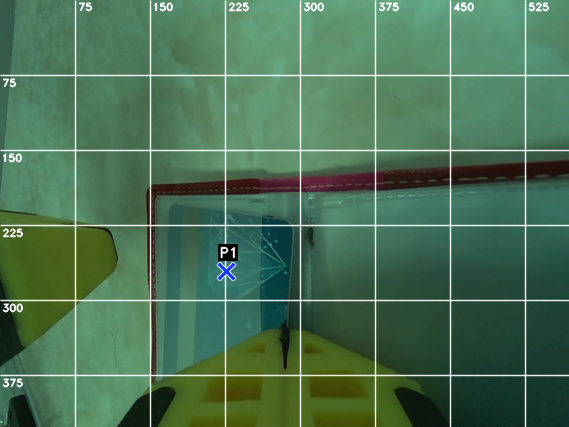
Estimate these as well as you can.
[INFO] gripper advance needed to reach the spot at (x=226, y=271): 24 mm
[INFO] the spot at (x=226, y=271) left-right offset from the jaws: left: 19 mm
